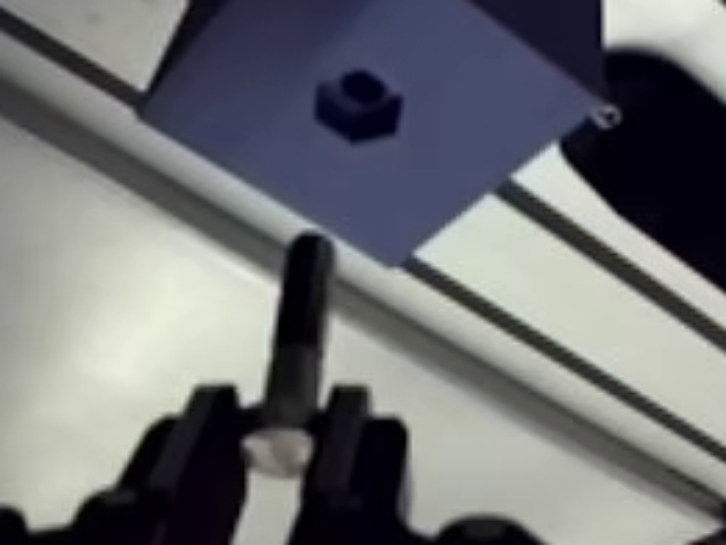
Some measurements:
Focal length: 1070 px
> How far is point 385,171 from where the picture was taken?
I'd say 24.0 centimeters.
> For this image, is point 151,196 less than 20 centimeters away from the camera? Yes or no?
No
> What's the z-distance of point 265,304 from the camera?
Roughly 38.2 centimeters from the viewpoint.
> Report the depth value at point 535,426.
It's about 41.6 centimeters away.
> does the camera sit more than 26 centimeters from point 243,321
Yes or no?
Yes
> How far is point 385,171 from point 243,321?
Roughly 16.1 centimeters in a straight line.
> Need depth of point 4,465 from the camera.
About 50.4 centimeters.
